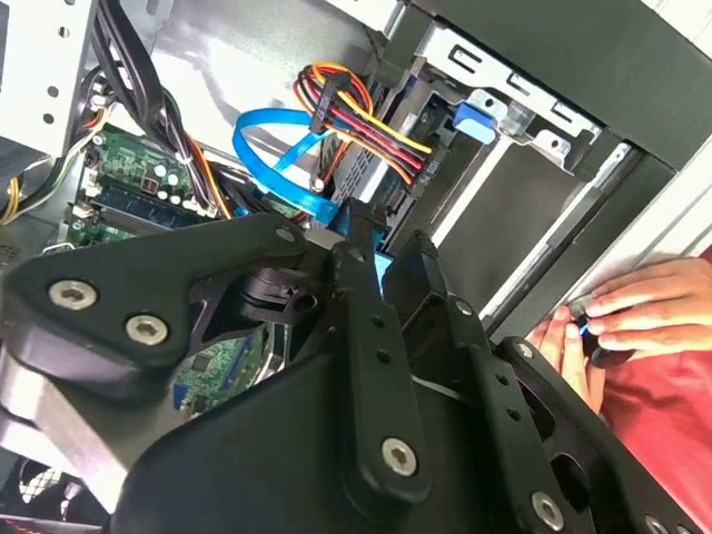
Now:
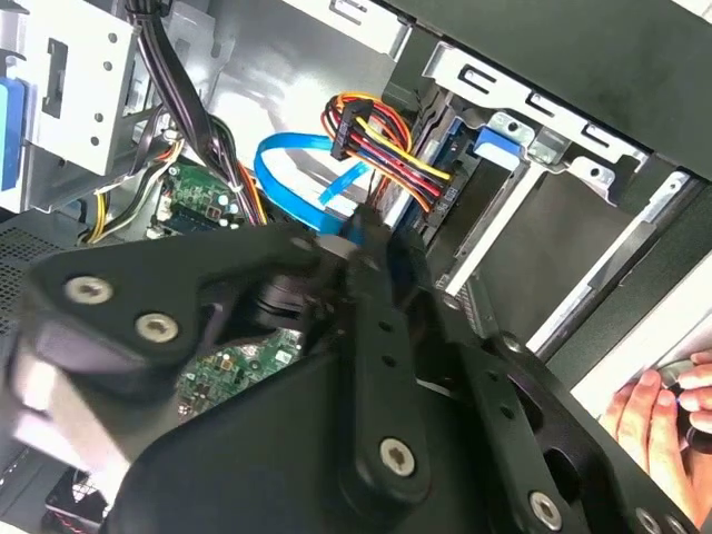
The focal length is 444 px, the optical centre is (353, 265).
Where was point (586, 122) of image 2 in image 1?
[556, 101]
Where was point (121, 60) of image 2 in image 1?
[81, 25]
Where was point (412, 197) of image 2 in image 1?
[391, 169]
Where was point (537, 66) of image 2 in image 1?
[520, 48]
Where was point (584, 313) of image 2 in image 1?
[543, 267]
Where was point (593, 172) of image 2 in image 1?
[553, 144]
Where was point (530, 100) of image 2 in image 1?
[510, 80]
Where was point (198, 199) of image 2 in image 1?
[130, 170]
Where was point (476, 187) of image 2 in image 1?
[451, 158]
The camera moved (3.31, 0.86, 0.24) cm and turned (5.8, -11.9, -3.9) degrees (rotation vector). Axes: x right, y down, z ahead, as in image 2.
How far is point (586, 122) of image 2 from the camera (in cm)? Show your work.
In image 1: (556, 101)
Lens distortion: small
Corrected for the turn = (556, 101) rotated by (-5.8, 11.9, 3.9) degrees = (683, 151)
Disparity in x = 683 - 586 = 97 px
Pixels from centre = 683 - 353 = 330 px
Depth = (focal length * move right - pixels from centre * move ahead) / disparity = (444 * 3.31 - 330 * 0.24) / 97 = (1469.64 - 79.2) / 97 = 1390.44 / 97 = 14.3 cm
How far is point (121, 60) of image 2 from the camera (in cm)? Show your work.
In image 1: (81, 25)
Lens distortion: small
Corrected for the turn = (81, 25) rotated by (-5.8, 11.9, 3.9) degrees = (217, 86)
Disparity in x = 217 - 121 = 96 px
Pixels from centre = 217 - 353 = -136 px
Depth = (focal length * move right - pixels from centre * move ahead) / disparity = (444 * 3.31 - (-136) * 0.24) / 96 = (1469.64 - (-32.64)) / 96 = 1502.28 / 96 = 15.6 cm
